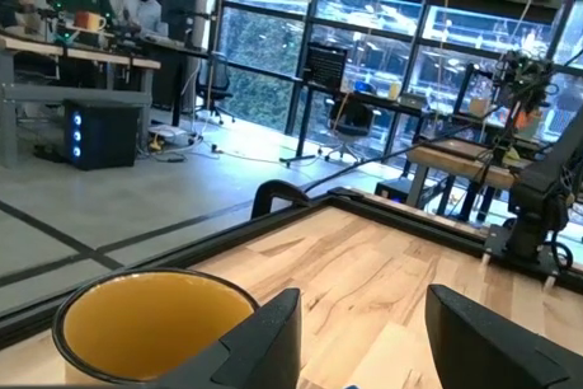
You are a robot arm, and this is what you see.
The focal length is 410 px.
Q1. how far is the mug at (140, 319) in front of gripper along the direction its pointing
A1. 14.0 centimeters

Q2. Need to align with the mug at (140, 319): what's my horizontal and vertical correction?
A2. 13.3 centimeters to the left, 9.2 centimeters down

